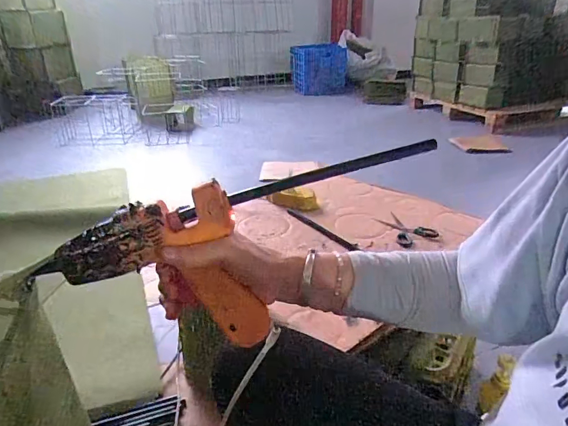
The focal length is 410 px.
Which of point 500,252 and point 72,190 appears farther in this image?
point 72,190

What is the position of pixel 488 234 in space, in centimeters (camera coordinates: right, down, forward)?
(18.0, 1.9, 36.0)

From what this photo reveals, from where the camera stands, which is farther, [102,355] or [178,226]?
[102,355]

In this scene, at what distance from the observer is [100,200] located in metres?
1.822

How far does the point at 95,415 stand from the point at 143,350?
194mm

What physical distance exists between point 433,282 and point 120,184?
5.651 ft

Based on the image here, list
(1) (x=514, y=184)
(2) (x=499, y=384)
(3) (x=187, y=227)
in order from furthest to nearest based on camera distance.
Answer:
1. (1) (x=514, y=184)
2. (2) (x=499, y=384)
3. (3) (x=187, y=227)

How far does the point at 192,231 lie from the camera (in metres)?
0.371

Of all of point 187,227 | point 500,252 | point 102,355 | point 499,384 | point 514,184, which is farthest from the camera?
point 514,184

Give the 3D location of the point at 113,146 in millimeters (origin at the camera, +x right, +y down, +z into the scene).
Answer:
(-1139, -445, 2727)

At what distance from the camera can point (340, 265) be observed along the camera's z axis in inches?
15.95

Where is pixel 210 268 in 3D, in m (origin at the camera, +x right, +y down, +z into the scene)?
(-0.066, 0.050, 0.365)

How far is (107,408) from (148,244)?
67.4 centimetres

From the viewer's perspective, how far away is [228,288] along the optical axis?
377 mm

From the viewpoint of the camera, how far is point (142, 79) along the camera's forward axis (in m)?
2.652

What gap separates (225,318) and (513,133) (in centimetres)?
254.1

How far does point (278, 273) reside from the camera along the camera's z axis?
1.266ft

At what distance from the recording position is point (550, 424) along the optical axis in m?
0.247

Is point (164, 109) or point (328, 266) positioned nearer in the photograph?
point (328, 266)

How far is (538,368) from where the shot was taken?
0.290 m

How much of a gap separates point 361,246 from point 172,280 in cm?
54.1

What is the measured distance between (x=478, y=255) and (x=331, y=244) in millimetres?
494

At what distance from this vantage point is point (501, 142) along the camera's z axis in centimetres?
237.3
